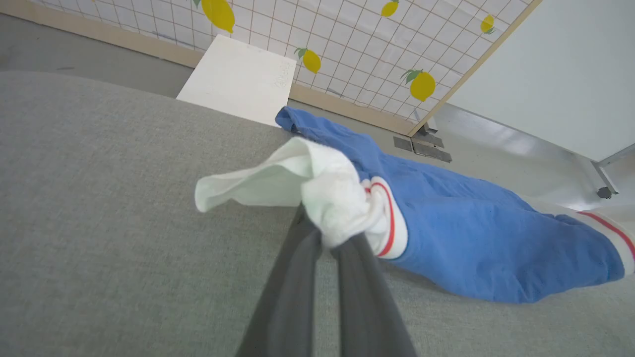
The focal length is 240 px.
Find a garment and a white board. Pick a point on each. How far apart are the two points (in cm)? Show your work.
Garment: at (506, 253), depth: about 22.8 cm
White board: at (239, 81), depth: about 57.3 cm
Gap in the image plane: about 47.1 cm
Depth gap = 57.3 - 22.8 = 34.5 cm
Distance = sqrt(gap in the image plane^2 + depth gap^2) = sqrt(47.1^2 + 34.5^2) = 58.4 cm
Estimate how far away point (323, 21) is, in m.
0.590
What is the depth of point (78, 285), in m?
0.132
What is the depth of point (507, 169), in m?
1.028
